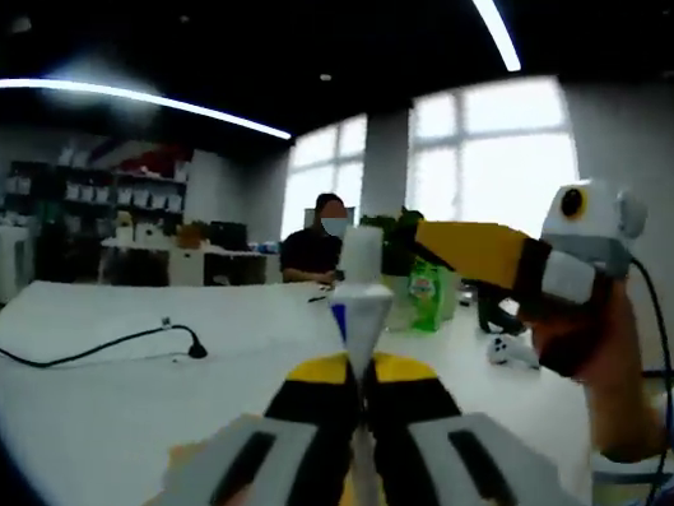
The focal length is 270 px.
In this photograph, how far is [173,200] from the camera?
4070 mm

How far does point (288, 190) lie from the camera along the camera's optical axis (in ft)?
14.516

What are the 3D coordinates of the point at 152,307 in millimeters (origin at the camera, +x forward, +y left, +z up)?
(601, 517, -159)

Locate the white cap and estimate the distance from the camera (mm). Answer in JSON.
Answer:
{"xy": [359, 253], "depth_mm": 102}

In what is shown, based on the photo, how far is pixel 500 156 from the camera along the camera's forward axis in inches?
79.25

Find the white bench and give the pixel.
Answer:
[102,391]

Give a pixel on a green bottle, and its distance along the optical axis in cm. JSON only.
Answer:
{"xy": [427, 296], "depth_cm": 66.5}

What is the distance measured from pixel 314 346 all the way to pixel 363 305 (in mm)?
488

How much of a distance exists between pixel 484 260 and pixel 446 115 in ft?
9.637

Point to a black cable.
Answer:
[91, 351]

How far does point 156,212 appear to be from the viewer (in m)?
3.847

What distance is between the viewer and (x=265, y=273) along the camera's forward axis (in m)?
3.147

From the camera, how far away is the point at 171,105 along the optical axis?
8.536ft

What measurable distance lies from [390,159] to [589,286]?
3057 mm

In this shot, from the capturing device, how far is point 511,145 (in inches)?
75.58

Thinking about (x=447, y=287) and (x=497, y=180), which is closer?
(x=447, y=287)

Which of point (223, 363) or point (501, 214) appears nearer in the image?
point (223, 363)

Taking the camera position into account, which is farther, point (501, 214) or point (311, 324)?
point (501, 214)

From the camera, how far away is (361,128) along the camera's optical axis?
10.676 ft

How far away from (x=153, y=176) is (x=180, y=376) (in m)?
4.772

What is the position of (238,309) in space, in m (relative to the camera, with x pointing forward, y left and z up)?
(0.756, 0.298, -0.170)
